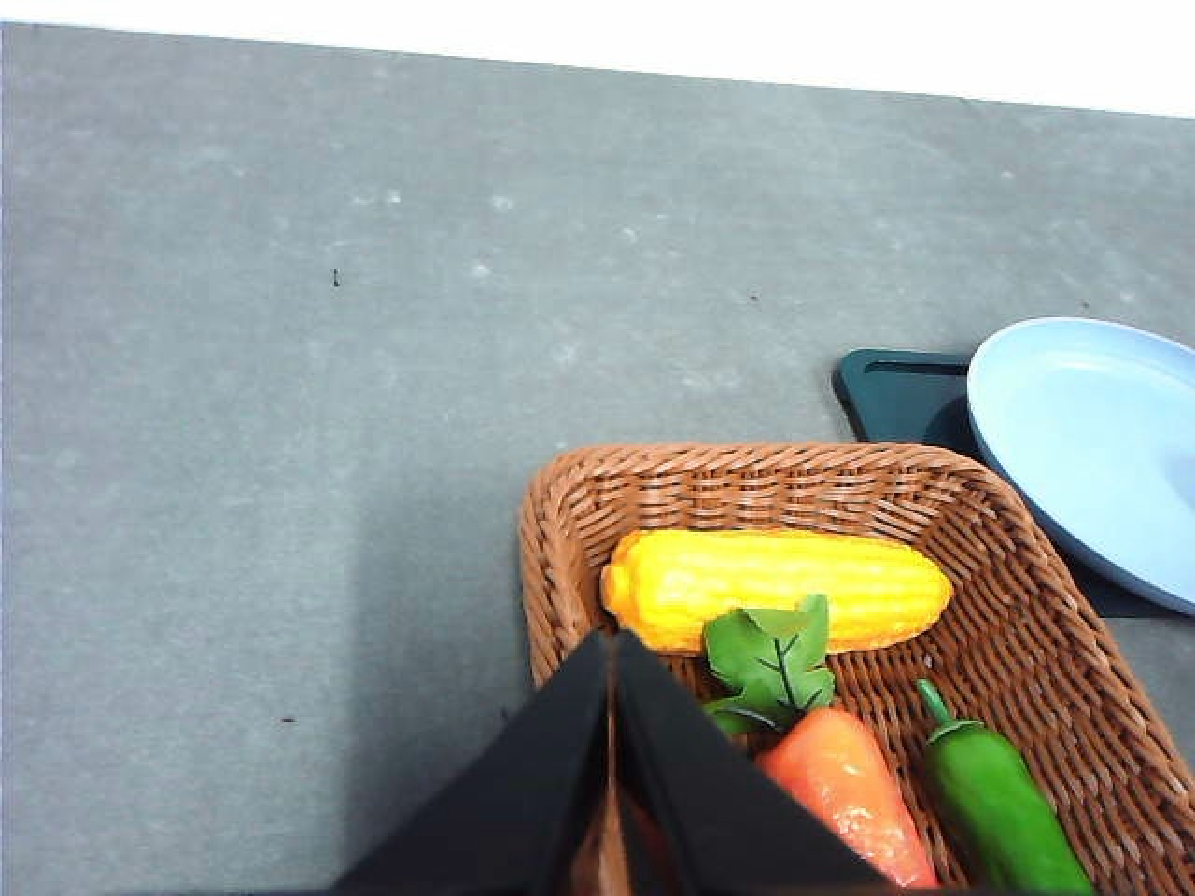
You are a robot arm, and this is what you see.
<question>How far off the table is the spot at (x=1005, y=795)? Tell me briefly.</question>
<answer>Its height is 4.3 centimetres.</answer>
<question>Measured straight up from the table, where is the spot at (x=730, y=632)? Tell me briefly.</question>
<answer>It's 5.3 centimetres up.</answer>
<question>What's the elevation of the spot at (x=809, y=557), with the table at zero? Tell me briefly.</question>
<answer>Its height is 5.9 centimetres.</answer>
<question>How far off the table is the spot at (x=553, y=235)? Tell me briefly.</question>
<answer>Its height is 0.0 centimetres.</answer>
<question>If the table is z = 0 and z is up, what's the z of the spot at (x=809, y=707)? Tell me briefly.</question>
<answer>It's 4.2 centimetres up.</answer>
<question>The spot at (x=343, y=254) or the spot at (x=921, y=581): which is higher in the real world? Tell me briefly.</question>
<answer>The spot at (x=921, y=581) is higher.</answer>
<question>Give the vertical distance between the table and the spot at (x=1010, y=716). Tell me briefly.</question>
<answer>Its height is 2.7 centimetres.</answer>
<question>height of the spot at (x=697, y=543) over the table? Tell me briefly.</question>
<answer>Its height is 6.3 centimetres.</answer>
